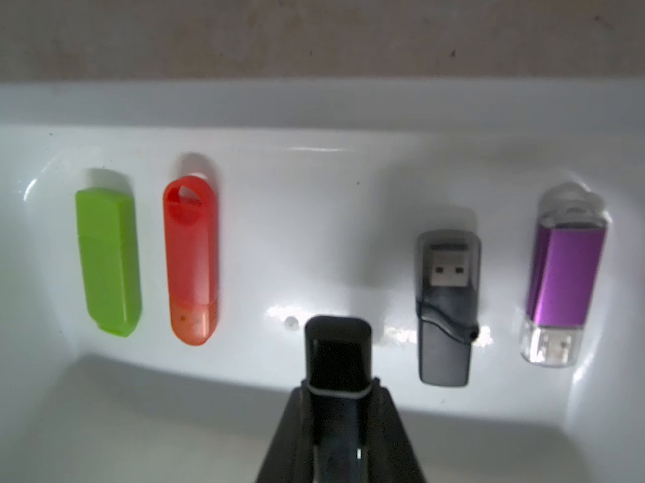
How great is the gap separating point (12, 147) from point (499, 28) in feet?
0.56

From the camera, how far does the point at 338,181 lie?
0.349 ft

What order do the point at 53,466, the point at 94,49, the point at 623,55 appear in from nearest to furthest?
the point at 623,55
the point at 94,49
the point at 53,466

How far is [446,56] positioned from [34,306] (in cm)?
17.5

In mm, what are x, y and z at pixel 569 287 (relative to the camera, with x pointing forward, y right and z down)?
(100, 76, 13)

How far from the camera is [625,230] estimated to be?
3.74 inches

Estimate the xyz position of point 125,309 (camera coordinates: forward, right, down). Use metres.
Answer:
(0.130, -0.075, 0.024)

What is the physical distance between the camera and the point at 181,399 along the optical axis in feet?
0.52

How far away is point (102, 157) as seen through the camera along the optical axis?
12.0 centimetres

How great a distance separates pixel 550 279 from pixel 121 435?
7.17 inches

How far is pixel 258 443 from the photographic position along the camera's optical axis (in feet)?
0.52

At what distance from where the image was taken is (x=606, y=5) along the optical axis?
79 millimetres

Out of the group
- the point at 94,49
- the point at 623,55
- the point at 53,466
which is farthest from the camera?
the point at 53,466

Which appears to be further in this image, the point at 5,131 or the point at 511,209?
the point at 5,131

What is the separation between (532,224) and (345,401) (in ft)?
0.24

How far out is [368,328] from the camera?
0.08 metres

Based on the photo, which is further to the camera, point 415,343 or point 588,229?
point 415,343

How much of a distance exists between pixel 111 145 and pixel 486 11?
127 mm

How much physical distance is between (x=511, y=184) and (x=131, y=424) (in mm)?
183

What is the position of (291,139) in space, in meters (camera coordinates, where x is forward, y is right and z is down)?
(0.105, -0.010, -0.031)

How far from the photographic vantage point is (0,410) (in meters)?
0.12

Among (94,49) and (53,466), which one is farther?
(53,466)

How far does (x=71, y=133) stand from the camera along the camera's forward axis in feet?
0.38
